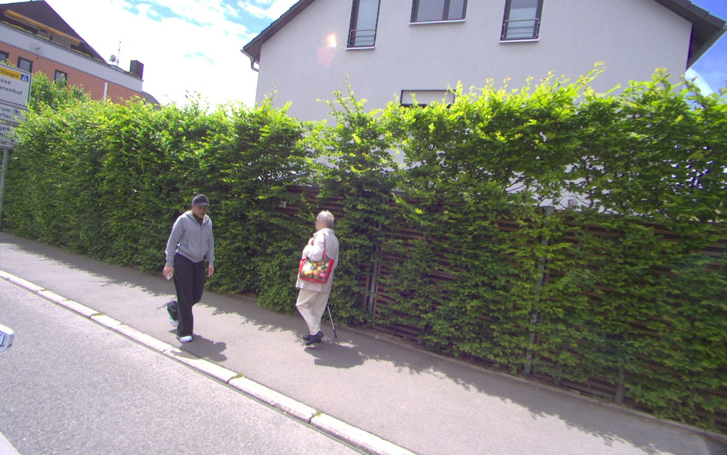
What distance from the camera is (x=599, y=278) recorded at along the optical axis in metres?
3.70

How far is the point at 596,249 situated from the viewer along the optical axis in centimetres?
369

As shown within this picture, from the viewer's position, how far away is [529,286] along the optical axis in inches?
159

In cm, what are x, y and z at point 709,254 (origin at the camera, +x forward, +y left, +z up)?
(355, -327, -16)

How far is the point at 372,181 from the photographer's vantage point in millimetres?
4999

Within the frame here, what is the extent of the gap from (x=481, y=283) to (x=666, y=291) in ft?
5.63

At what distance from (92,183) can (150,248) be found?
6.74 ft

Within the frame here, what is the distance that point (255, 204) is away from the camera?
6.43 metres

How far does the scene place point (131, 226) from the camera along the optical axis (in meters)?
7.63

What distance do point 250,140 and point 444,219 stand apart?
3547mm

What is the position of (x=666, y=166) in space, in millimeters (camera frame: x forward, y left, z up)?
(3440, -2773, 628)

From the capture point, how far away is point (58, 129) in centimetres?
888

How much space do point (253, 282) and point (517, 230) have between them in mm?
4199

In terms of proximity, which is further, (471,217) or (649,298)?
(471,217)

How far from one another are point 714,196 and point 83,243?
36.5 feet

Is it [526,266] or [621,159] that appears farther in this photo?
[526,266]

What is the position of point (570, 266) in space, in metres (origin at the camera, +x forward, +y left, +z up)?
(4.06, -2.23, -0.30)

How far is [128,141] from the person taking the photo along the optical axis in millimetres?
7528

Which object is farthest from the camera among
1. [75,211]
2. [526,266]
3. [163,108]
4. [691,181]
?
[75,211]

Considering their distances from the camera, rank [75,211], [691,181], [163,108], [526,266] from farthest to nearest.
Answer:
[75,211], [163,108], [526,266], [691,181]

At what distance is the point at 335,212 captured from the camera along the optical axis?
565 cm

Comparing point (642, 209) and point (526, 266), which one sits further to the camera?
point (526, 266)

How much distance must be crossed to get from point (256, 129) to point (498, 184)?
397 centimetres
